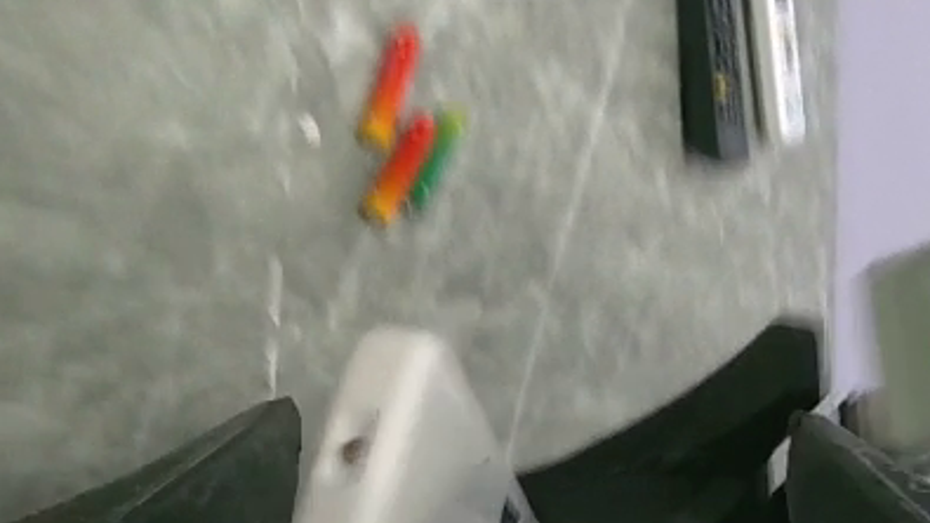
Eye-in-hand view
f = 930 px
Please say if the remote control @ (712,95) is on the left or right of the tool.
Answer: right
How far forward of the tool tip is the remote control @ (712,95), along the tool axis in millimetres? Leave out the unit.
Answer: 329
